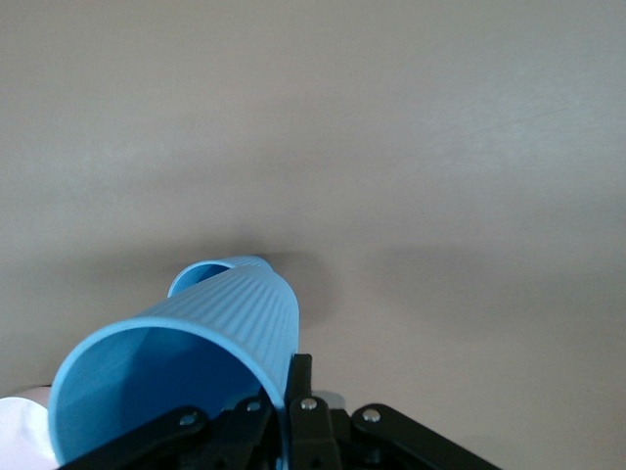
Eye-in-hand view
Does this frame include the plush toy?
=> no
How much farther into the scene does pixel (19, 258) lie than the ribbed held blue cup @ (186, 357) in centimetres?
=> 25.5 cm
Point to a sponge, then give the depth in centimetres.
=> not in the image
